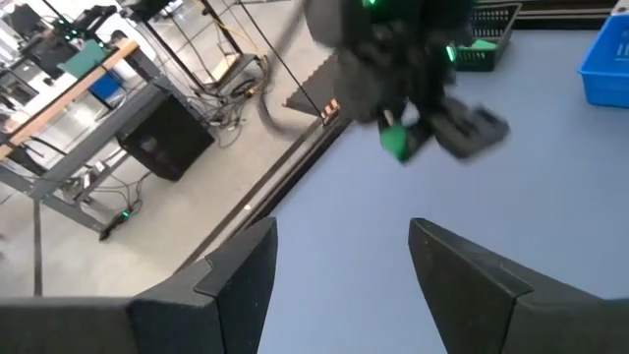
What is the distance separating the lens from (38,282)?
2456 millimetres

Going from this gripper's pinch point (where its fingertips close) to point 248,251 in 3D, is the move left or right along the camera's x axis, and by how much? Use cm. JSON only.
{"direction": "left", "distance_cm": 2.7}

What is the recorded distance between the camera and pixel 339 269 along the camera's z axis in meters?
0.412

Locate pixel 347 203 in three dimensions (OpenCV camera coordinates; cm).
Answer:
(4.5, 3.4, 47.8)

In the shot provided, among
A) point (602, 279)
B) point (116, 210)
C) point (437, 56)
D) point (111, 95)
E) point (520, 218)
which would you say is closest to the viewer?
point (437, 56)

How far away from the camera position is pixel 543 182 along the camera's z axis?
370 millimetres

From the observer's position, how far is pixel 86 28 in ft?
7.234

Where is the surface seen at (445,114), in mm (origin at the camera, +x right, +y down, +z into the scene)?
(102, -52, 253)

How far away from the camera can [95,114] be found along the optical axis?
320.5cm

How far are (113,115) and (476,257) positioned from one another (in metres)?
2.621

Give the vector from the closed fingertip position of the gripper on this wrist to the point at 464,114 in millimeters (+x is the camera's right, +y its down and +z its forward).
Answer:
(104, -70, 136)

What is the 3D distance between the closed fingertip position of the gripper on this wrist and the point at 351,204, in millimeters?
367

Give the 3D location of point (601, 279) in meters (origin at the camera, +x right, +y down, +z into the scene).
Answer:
(0.263, 0.092, 0.291)

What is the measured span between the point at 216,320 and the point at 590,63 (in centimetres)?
50.5

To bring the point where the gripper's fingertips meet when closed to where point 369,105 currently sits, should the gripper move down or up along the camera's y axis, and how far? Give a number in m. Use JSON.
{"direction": "up", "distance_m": 0.076}

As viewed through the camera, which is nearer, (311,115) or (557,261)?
(557,261)

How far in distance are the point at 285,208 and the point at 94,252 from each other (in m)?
2.493

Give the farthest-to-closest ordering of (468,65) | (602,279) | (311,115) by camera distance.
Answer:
(311,115) > (468,65) > (602,279)

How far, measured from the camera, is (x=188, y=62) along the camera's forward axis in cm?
303.4

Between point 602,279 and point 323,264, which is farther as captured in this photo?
point 323,264

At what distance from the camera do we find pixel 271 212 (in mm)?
534

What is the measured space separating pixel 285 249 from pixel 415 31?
34.3 centimetres

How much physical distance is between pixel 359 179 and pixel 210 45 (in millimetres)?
3360

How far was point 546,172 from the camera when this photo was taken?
0.374 m

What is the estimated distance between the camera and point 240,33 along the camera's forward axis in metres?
3.542

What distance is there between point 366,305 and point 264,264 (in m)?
0.312

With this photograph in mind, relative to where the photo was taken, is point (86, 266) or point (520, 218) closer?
point (520, 218)
